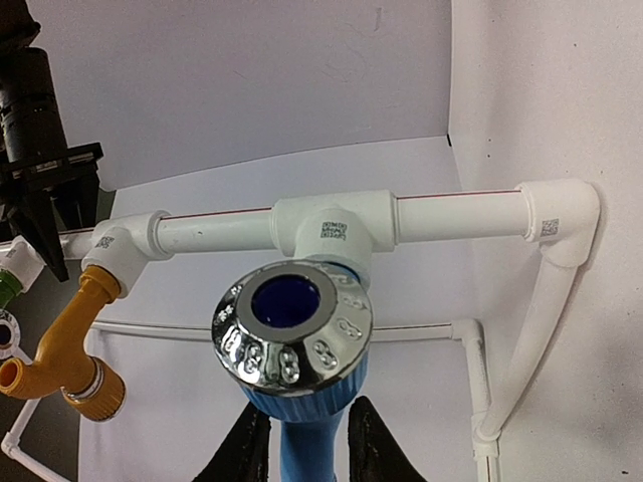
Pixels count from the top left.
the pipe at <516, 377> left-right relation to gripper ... right
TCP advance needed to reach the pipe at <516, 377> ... 9.2 cm
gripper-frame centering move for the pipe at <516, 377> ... right by 16.2 cm, then down by 11.2 cm
